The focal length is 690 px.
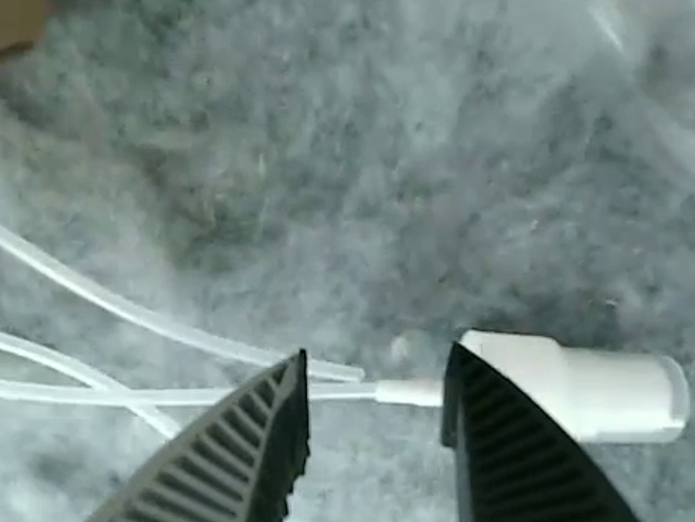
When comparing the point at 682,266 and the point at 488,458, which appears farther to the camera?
the point at 682,266

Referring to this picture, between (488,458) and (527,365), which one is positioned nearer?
(488,458)

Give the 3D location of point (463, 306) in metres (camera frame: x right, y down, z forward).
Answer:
(0.023, 0.009, 0.134)

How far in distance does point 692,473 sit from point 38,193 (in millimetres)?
146

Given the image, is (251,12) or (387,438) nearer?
(251,12)

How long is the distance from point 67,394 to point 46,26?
71 mm

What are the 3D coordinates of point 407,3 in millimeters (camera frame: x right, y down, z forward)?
(10, -42, 115)

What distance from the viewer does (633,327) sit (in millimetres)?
135

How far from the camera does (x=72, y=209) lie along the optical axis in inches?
5.11

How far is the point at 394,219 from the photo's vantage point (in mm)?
128

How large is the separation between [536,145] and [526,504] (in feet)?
0.21

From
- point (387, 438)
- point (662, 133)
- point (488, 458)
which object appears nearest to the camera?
point (488, 458)

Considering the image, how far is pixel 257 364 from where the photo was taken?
0.14 meters

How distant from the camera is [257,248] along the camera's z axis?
0.13 metres

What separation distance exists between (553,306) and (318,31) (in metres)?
0.07

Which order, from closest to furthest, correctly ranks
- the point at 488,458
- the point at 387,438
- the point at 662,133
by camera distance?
1. the point at 488,458
2. the point at 662,133
3. the point at 387,438

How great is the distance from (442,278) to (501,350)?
1.8 centimetres

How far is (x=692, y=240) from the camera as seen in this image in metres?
0.13

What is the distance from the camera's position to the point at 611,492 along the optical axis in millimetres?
89

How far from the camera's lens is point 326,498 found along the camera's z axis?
0.501 feet

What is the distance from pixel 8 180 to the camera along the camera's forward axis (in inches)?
5.04

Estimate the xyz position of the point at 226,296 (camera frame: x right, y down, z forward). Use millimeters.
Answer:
(-23, 7, 135)

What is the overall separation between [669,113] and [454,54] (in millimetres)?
39
